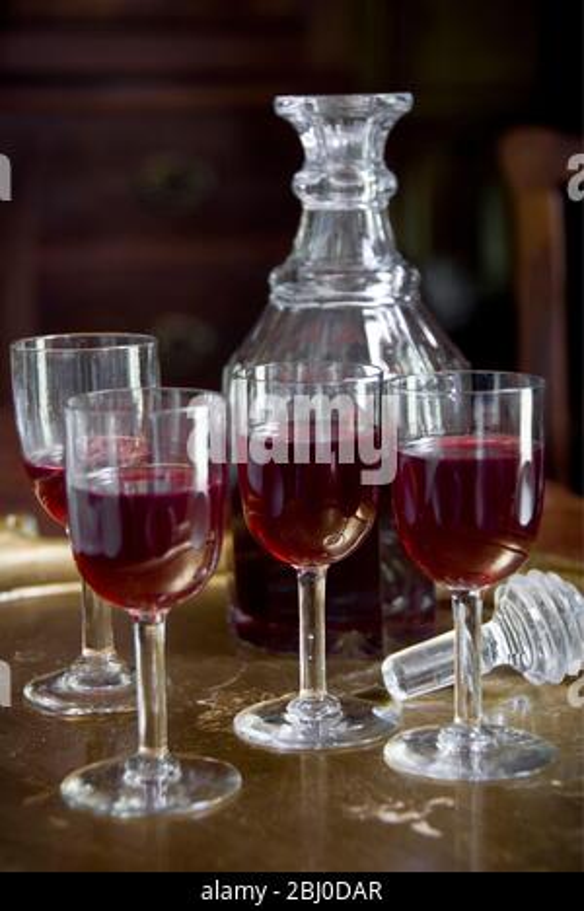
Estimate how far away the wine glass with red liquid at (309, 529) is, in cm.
93.0
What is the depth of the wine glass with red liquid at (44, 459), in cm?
99.0
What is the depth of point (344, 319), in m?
1.058
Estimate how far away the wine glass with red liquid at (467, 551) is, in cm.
90.2
